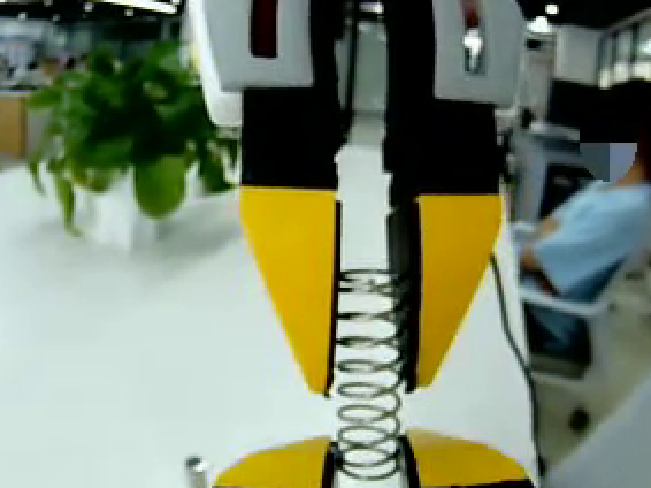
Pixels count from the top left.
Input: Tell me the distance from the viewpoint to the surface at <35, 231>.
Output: Its depth is about 70.2 cm.
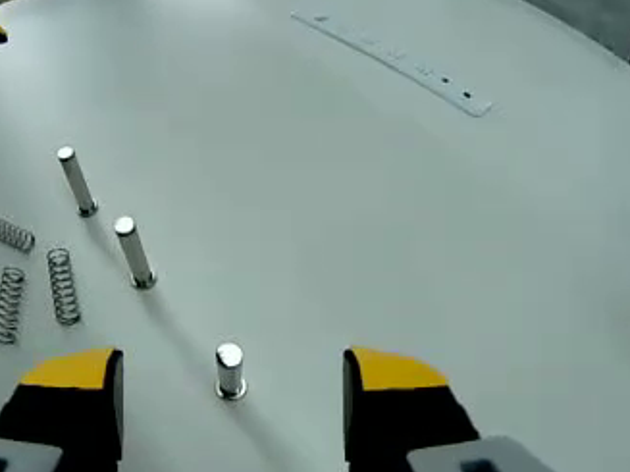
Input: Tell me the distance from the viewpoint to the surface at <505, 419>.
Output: Its depth is about 22.1 cm.
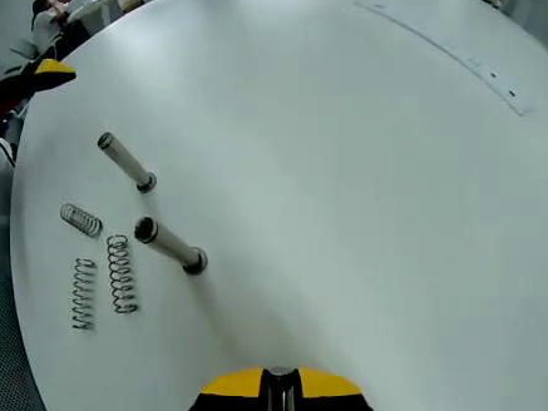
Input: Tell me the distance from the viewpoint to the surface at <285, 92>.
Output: Its depth is about 21.5 cm.
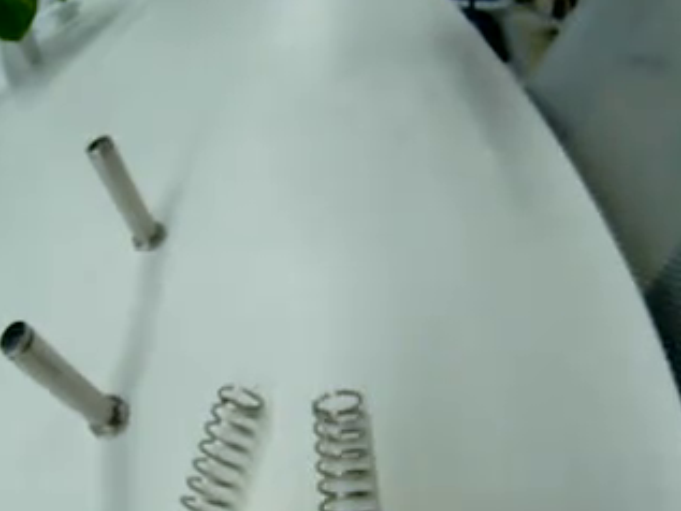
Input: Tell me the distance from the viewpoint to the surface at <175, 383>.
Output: Its depth is about 15.3 cm.
